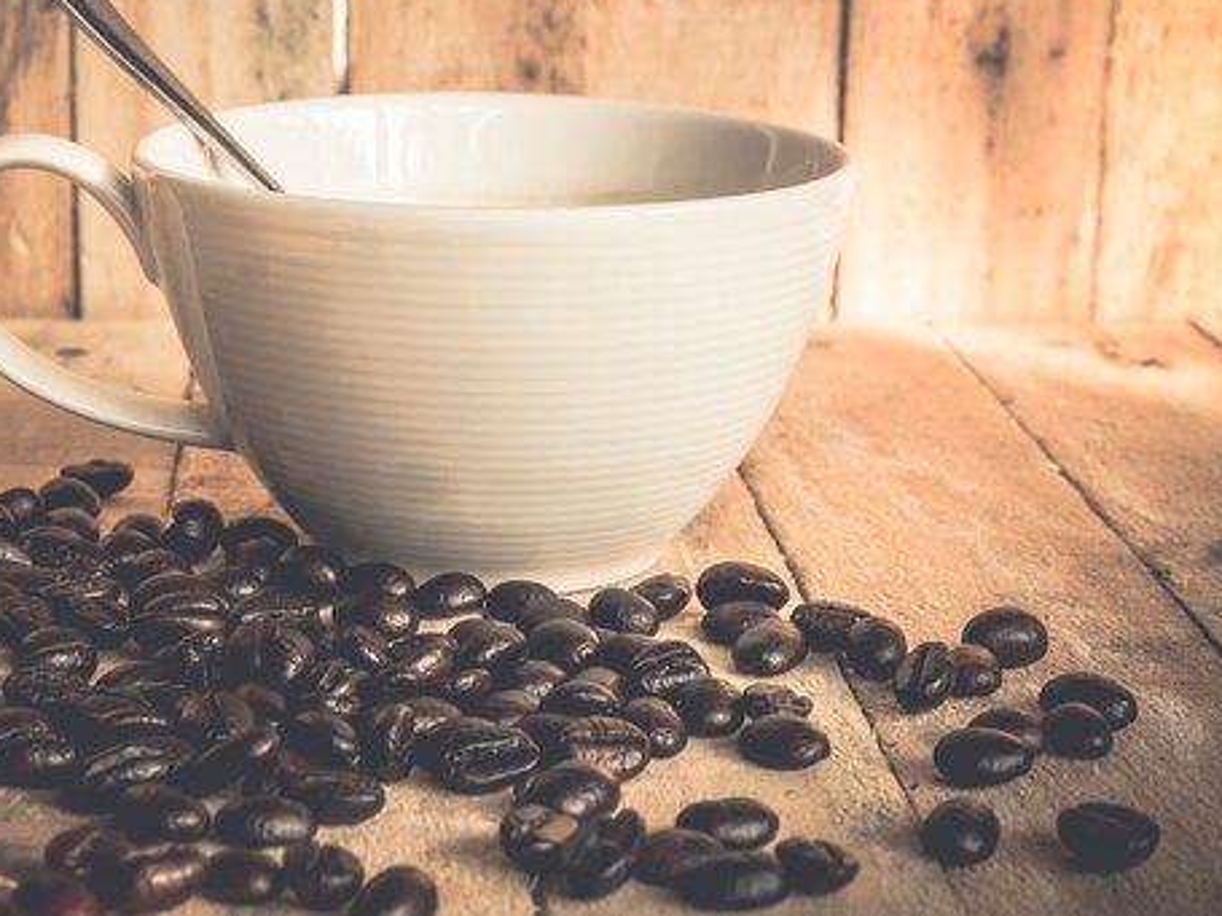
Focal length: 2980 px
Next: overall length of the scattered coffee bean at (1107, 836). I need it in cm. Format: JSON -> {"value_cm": 1.2}
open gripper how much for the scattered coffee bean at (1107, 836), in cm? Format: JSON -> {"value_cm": 0.8}
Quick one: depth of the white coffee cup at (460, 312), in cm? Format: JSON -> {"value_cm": 37.8}
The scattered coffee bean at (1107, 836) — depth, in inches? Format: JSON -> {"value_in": 13.3}
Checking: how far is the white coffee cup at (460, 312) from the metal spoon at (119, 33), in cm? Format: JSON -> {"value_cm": 6.8}
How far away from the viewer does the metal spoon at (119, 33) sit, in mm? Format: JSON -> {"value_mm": 409}
